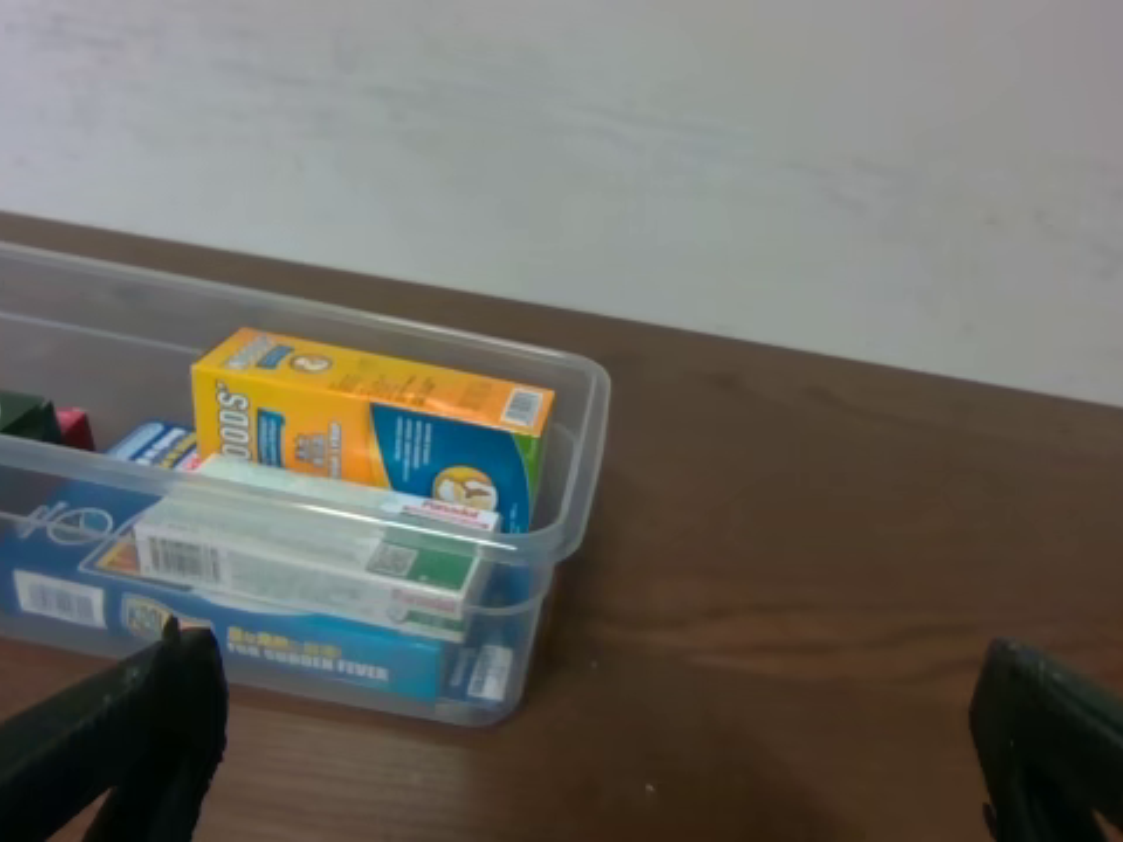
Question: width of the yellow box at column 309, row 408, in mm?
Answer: 53 millimeters

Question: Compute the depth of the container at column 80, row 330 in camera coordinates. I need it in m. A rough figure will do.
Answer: 0.34 meters

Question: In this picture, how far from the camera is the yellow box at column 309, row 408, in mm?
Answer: 302 millimeters

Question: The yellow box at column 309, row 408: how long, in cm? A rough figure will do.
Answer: 14 centimeters

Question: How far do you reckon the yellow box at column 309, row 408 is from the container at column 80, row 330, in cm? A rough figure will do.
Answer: 13 centimeters

